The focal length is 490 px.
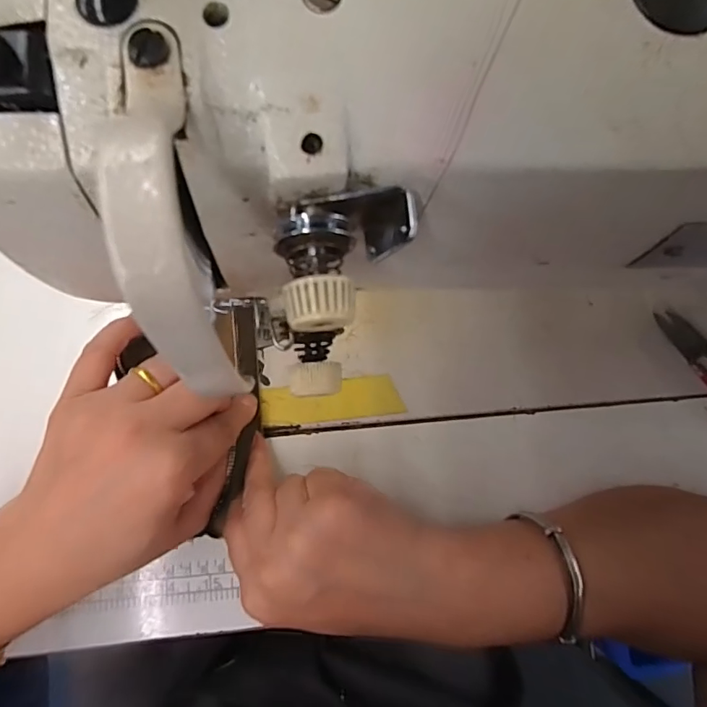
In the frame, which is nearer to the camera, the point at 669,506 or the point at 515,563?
the point at 515,563

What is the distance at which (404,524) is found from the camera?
0.235 m

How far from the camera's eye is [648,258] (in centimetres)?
13.9

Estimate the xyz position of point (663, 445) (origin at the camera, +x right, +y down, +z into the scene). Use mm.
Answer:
(196, 59, 323)

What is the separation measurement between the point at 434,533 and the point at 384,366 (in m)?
0.111

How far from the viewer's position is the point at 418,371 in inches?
12.48

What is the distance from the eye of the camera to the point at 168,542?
0.768 feet

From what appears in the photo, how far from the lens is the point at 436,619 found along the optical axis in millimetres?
224

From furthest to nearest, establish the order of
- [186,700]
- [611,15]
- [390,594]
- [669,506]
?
[186,700], [669,506], [390,594], [611,15]

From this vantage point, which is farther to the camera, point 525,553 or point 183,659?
point 183,659

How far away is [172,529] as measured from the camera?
23.3 cm

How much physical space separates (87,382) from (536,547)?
0.763 feet

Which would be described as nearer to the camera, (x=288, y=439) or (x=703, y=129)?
(x=703, y=129)

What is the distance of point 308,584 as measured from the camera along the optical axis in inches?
8.35

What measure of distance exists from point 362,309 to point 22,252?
0.218 m

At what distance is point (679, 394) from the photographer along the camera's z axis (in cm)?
32.6

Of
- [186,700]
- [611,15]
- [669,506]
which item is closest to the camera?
[611,15]

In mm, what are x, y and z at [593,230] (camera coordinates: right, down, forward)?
(59, -30, 125)

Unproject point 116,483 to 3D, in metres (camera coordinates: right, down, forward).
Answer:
(-0.104, 0.057, 0.209)

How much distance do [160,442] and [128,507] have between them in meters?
0.030

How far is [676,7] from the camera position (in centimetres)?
10.3

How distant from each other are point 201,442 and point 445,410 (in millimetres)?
154

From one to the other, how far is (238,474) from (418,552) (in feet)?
0.350
